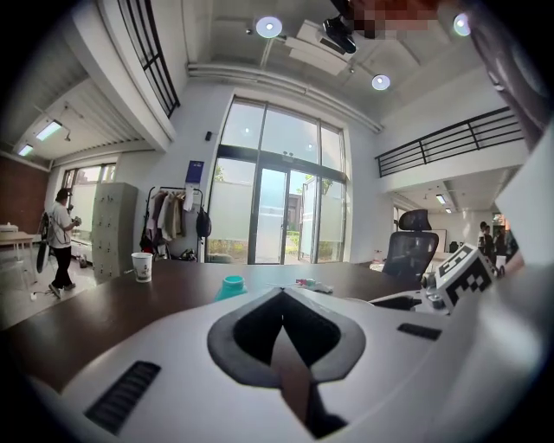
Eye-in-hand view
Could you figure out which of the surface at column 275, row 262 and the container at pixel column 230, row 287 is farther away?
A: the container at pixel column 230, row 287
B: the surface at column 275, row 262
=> B
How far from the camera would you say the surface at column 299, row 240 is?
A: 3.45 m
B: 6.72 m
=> A
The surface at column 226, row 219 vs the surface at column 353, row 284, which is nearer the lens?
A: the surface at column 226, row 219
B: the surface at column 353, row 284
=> B
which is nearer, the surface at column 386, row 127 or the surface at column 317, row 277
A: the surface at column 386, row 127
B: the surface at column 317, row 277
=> B
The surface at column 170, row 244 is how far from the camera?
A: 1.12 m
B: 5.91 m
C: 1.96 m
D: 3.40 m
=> C
